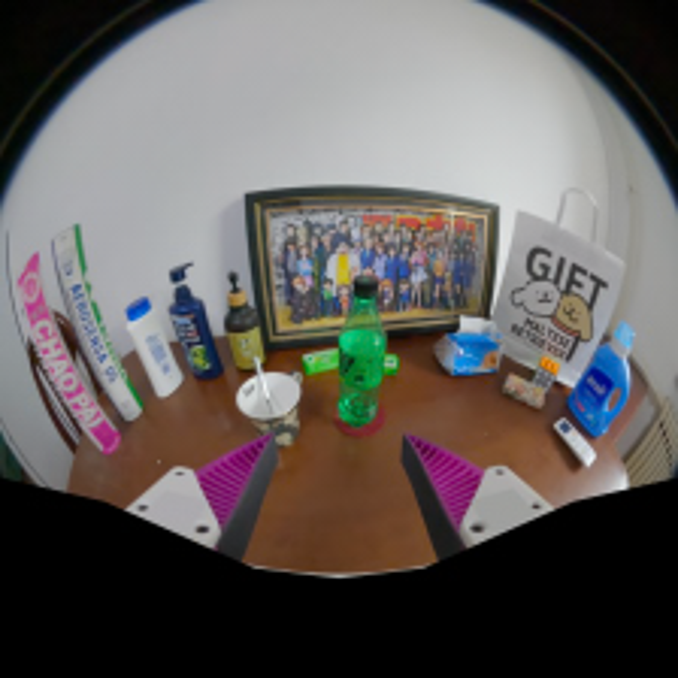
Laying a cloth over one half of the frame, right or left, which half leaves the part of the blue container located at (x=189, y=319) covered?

left

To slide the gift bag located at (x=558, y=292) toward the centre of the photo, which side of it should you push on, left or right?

right

